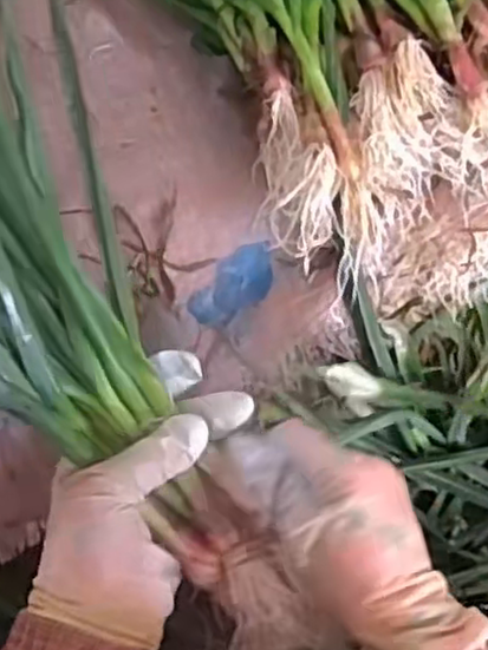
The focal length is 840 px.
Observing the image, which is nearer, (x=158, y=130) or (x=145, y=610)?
(x=145, y=610)

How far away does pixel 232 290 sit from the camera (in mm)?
531

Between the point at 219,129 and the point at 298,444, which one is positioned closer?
the point at 298,444

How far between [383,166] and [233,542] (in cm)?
23.1

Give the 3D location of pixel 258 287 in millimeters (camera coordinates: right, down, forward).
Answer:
(9, -24, 533)

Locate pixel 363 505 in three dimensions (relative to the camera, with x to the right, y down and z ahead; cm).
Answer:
(5.6, 8.4, 39.6)

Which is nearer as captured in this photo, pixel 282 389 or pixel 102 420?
pixel 102 420

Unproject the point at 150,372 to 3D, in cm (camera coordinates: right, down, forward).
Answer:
(-4.7, 2.4, 42.6)

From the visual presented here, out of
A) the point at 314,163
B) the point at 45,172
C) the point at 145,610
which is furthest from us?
the point at 45,172

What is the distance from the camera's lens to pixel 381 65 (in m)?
0.481

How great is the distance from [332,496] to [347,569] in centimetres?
3.4

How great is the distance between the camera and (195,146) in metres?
0.540

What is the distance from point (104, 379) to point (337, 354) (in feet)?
0.585

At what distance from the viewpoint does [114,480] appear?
396 millimetres

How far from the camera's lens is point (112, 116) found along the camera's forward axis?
0.540 metres

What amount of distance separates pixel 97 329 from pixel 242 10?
250mm

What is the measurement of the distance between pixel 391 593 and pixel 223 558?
0.276 feet

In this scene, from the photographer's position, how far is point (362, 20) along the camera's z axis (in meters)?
0.494

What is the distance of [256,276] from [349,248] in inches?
3.17

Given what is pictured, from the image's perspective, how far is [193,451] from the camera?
1.334 ft

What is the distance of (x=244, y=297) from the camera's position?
20.97 inches

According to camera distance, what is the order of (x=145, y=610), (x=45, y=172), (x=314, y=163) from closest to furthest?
(x=145, y=610) → (x=314, y=163) → (x=45, y=172)

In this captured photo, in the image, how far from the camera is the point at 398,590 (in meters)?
0.392
